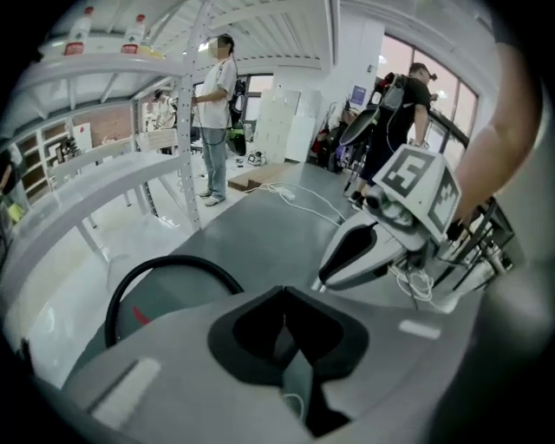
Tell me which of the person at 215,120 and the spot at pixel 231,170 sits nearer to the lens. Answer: person at 215,120
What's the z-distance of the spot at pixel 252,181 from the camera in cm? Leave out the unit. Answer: 164
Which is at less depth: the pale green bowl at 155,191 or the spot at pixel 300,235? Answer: can't see any pale green bowl
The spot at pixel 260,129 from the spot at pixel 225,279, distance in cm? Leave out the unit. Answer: 357
